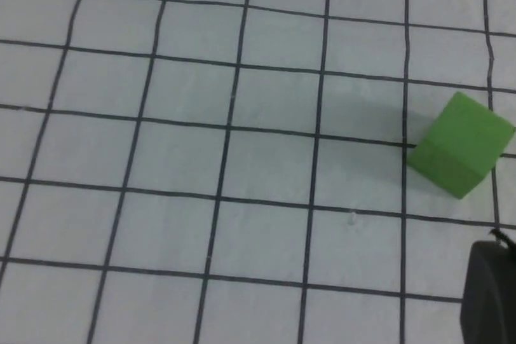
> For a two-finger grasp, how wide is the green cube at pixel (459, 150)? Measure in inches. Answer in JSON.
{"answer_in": 1.3}
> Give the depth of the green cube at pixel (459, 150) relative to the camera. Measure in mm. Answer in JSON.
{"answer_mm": 272}
